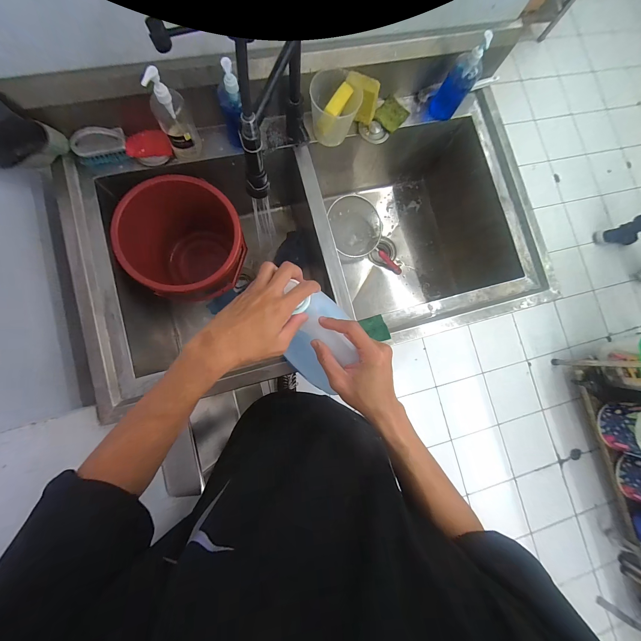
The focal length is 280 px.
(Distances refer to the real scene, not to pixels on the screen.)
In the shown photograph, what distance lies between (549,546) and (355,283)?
5.999 feet

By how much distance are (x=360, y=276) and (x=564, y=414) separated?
1558mm

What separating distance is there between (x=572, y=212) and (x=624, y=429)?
1273 millimetres

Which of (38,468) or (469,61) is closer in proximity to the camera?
(38,468)

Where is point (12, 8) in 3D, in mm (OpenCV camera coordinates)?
(-495, -501, 446)

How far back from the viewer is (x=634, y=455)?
1.37 m

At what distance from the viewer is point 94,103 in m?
0.60

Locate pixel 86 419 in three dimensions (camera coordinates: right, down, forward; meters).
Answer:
(-0.481, 0.204, 0.572)

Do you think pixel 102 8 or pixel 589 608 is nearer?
pixel 102 8

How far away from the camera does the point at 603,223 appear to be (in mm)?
1780

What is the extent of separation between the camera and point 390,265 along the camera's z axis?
1052 mm

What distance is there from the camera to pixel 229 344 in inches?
11.92

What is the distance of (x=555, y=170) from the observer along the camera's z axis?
1842 mm

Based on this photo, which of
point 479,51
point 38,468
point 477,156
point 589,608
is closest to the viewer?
point 38,468

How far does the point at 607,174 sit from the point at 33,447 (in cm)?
298.3

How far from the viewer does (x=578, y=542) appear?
5.097ft

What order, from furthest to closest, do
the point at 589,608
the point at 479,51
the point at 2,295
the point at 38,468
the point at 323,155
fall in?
the point at 589,608 > the point at 323,155 > the point at 479,51 > the point at 2,295 > the point at 38,468

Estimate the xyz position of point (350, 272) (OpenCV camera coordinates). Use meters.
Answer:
(0.110, -0.178, 1.025)

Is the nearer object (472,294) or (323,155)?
(472,294)

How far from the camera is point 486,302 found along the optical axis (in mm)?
741

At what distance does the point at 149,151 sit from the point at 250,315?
0.63 m

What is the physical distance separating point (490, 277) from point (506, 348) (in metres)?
0.96

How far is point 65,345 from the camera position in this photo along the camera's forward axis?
2.245 feet
